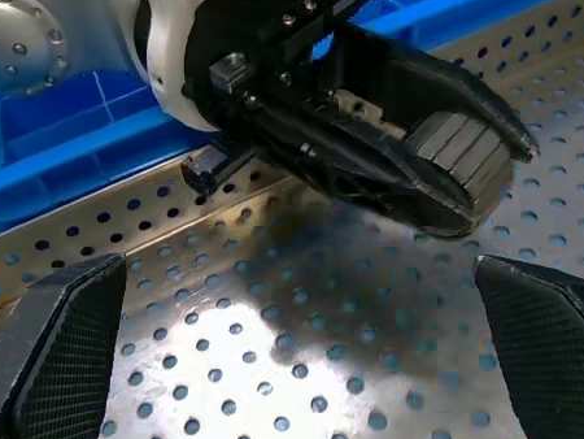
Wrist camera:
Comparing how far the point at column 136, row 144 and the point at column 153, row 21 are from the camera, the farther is the point at column 136, row 144.
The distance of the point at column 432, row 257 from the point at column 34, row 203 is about 6.8 inches.
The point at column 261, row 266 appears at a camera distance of 8.8 inches.
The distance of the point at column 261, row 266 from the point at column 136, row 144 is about 3.0 inches.
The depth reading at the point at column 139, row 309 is 8.4 inches.
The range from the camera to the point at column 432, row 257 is 8.5 inches.
